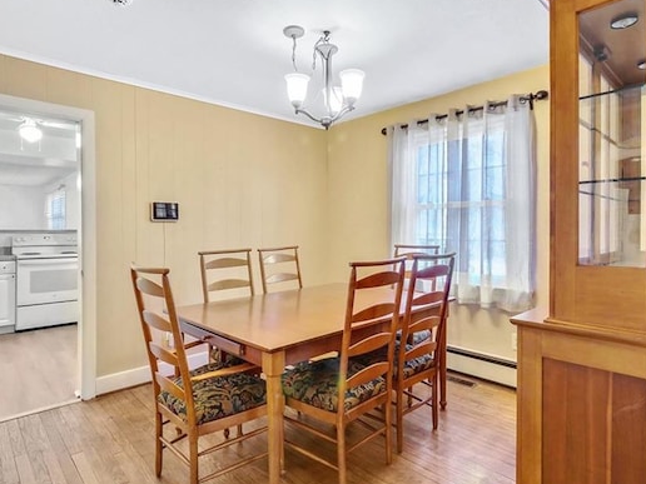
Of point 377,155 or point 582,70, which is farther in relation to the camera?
point 377,155

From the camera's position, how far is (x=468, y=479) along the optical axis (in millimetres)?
1902

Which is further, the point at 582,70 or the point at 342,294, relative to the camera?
the point at 342,294

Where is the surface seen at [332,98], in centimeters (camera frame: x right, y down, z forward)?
(6, -92, 258)

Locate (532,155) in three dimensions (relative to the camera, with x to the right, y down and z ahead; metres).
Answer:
(1.46, -0.60, 2.83)

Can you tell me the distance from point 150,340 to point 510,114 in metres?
2.76

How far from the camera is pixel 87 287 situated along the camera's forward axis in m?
2.75

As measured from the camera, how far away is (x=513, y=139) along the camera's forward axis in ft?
9.46

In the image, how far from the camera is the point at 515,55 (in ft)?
8.74

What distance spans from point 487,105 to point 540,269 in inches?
49.6

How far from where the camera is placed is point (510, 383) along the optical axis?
2967 millimetres

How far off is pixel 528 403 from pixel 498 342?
1.82 meters

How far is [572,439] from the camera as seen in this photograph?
1.31 m

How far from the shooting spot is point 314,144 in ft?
14.1

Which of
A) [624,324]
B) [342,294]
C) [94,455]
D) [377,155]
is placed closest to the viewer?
[624,324]

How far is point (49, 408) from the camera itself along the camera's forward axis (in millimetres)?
2609

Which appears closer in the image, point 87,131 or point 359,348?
point 359,348

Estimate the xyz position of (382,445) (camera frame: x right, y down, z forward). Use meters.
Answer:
(0.33, 1.14, 2.21)

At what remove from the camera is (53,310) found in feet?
15.9

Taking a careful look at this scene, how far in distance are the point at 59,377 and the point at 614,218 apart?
3812 millimetres

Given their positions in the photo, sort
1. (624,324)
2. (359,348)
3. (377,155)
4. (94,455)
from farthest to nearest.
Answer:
(377,155) → (94,455) → (359,348) → (624,324)

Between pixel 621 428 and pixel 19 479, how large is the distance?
2523mm

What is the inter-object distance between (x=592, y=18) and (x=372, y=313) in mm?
1291
